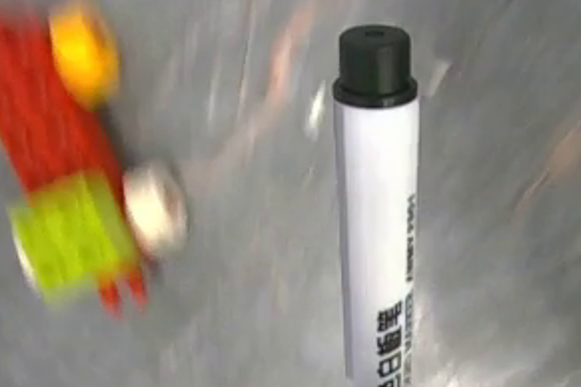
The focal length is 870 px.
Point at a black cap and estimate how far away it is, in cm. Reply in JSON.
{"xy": [372, 84], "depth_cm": 10.5}
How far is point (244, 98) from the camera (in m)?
0.341
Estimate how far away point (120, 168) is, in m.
0.350
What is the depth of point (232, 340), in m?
0.361
